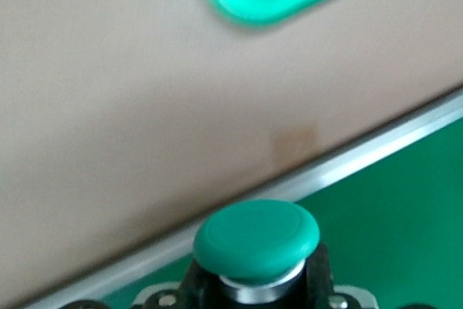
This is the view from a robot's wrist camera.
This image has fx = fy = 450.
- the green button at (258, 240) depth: 13.4 cm
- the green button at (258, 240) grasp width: 3.8 cm
